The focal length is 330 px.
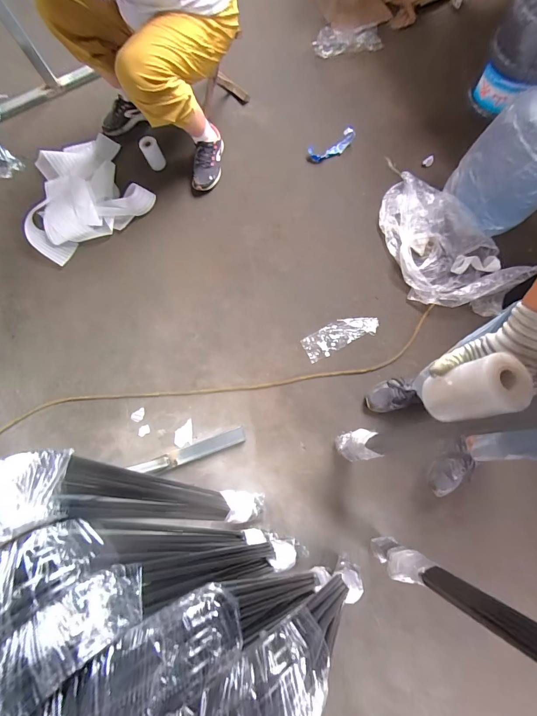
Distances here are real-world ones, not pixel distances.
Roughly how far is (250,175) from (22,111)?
3.568 ft

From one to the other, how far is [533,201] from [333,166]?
2.349 ft

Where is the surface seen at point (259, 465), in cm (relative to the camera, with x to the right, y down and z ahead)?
(-2.8, 35.2, 107.6)

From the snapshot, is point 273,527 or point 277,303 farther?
point 277,303

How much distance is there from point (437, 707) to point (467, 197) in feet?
5.00

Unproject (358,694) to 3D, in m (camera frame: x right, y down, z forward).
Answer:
(0.249, 0.929, 0.907)

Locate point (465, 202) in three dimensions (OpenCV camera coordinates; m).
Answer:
(0.667, -0.525, 1.110)

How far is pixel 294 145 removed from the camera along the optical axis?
137.8 centimetres

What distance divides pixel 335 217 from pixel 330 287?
0.32 m

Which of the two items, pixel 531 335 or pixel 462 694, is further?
pixel 462 694

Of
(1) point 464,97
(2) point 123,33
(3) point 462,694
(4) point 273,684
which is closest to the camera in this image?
(4) point 273,684

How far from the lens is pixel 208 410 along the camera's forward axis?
112.2cm

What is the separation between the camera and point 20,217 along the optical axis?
132.3cm

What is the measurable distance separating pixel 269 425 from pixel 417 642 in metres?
0.73

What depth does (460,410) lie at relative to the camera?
1.312 feet

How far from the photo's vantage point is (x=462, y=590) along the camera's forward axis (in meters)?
0.62

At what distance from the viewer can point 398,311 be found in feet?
3.82

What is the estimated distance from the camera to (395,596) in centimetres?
92.7

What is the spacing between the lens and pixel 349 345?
115.3 cm

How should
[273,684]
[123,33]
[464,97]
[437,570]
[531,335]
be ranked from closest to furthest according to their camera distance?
[273,684] < [531,335] < [437,570] < [123,33] < [464,97]

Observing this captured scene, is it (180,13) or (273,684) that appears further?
(180,13)

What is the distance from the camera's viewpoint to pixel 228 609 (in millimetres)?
323

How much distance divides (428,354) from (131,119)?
61.29 inches
